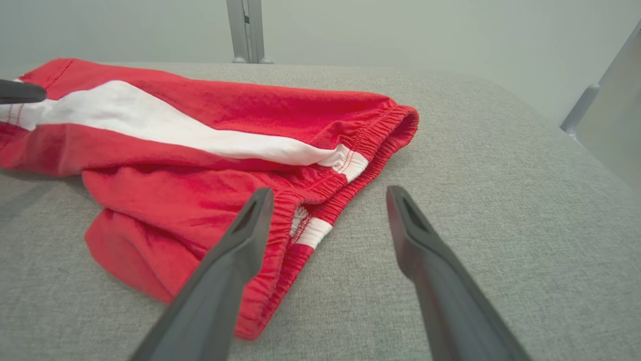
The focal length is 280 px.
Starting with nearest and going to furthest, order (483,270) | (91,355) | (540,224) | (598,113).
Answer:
(91,355) → (483,270) → (540,224) → (598,113)

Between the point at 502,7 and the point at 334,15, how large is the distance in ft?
1.343

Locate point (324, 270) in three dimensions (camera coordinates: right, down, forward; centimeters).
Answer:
(0.2, 5.3, 17.0)

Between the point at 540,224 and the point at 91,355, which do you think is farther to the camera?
the point at 540,224

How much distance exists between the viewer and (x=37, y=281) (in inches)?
5.86

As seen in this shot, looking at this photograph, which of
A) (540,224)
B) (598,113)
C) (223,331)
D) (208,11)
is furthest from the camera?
(598,113)

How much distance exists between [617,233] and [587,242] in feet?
0.114

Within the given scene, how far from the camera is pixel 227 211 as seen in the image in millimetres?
149

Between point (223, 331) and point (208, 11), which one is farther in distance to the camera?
point (208, 11)

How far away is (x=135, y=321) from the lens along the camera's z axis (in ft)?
0.466

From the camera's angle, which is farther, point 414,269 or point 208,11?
point 208,11

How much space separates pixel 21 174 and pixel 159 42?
0.618 metres

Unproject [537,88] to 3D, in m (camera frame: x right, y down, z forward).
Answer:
(0.628, -0.266, 0.800)

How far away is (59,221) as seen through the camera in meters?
0.174

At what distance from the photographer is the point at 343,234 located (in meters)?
0.186

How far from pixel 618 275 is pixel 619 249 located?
2.7 centimetres

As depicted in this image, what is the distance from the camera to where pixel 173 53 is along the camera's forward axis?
0.704 metres

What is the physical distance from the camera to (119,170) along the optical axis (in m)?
0.153

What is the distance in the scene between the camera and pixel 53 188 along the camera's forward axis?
0.190m

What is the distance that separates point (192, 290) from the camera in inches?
2.56

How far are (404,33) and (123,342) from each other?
30.92 inches

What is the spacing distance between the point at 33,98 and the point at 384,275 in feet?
0.790

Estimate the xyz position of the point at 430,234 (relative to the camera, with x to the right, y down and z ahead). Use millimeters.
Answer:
(32, 15, 82)
